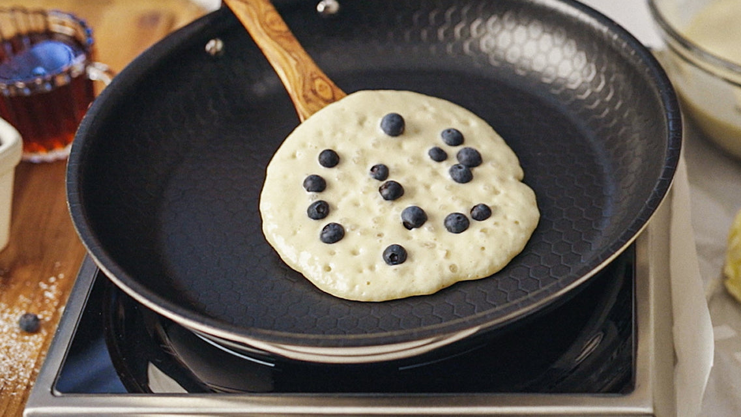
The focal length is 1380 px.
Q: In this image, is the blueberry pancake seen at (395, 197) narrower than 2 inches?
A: Nope.
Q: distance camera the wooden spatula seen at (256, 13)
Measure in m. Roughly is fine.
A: Around 0.74 meters.
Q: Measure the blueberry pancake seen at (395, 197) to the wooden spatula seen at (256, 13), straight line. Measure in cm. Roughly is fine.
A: Around 14 centimeters.
